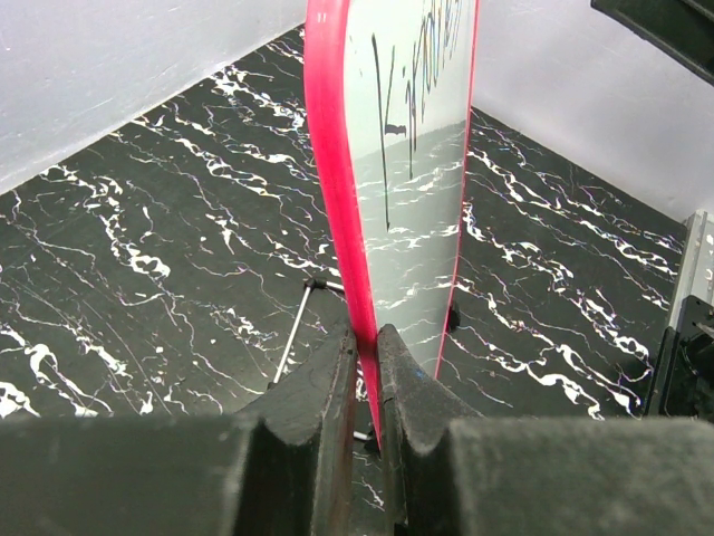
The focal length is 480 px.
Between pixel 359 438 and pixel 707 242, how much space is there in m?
0.61

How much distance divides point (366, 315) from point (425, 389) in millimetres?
36

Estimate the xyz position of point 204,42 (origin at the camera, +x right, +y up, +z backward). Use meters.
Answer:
(-0.208, 0.309, -0.669)

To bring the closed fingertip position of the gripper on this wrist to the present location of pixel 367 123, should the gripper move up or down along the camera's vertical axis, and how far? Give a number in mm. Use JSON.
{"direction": "up", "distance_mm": 50}

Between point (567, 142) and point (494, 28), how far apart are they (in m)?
0.21

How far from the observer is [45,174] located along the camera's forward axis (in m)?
0.55

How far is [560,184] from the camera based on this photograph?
2.321 feet

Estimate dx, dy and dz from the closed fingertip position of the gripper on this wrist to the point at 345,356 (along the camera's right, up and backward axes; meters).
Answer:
(-0.005, -0.001, 0.040)

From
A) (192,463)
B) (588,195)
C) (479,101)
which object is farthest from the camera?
(479,101)

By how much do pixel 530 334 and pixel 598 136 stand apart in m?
0.38

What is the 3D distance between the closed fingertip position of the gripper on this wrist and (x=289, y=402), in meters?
0.07

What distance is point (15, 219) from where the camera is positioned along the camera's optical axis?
509 millimetres

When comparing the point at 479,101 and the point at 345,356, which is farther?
the point at 479,101

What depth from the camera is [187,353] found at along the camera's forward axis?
1.514 feet

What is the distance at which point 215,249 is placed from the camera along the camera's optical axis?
21.01 inches

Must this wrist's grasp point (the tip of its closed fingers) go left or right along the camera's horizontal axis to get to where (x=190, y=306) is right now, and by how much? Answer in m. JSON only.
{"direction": "left", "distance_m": 0.170}

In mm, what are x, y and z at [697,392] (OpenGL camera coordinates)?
(386, -141, -525)

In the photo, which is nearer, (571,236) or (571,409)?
(571,409)

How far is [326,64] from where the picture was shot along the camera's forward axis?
0.246ft

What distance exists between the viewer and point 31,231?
19.85 inches

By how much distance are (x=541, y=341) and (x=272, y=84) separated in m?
0.52

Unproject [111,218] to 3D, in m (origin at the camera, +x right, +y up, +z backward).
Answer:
(-0.267, 0.054, -0.532)

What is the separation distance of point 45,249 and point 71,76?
0.639 ft

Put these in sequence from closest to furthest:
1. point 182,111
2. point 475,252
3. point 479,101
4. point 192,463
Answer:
point 192,463
point 475,252
point 182,111
point 479,101

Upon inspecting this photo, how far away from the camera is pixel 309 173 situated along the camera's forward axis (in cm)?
62.4

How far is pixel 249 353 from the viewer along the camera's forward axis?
1.549 ft

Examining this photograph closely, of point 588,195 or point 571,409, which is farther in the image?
point 588,195
